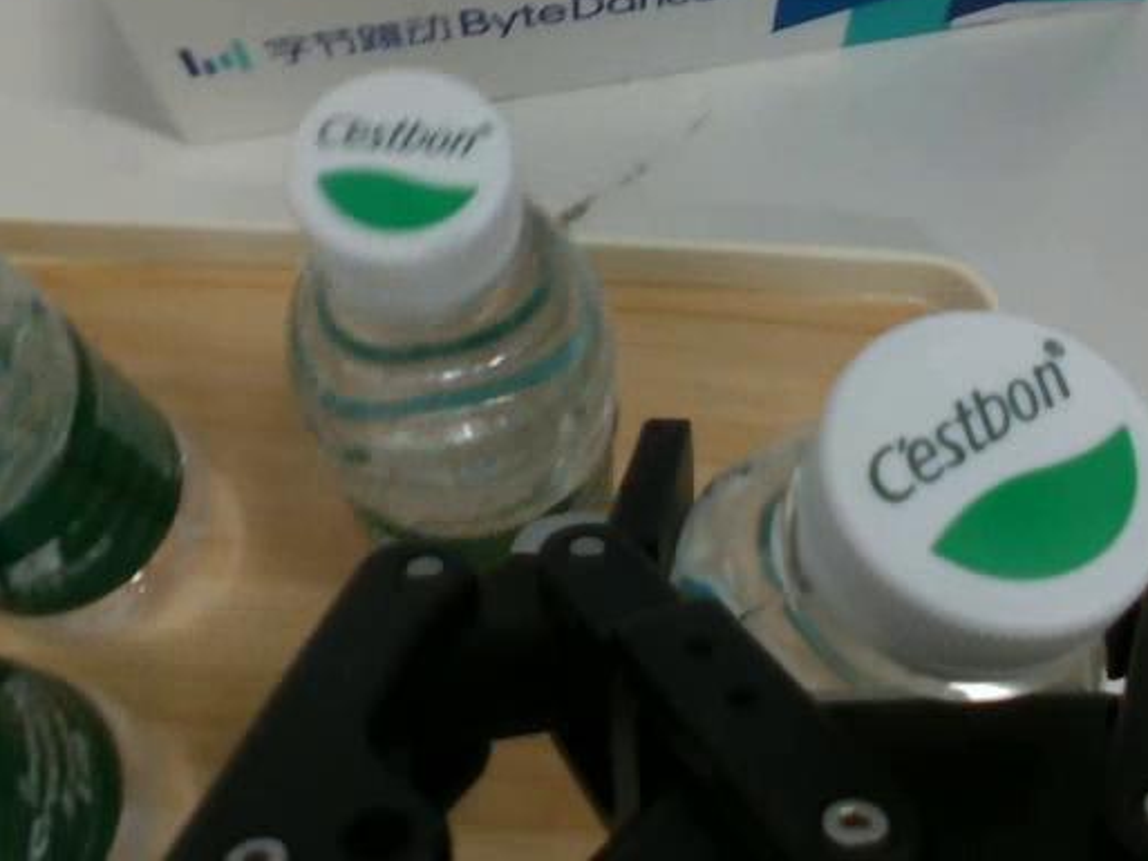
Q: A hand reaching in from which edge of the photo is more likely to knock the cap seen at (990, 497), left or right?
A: right
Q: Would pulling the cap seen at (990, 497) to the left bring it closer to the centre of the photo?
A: yes
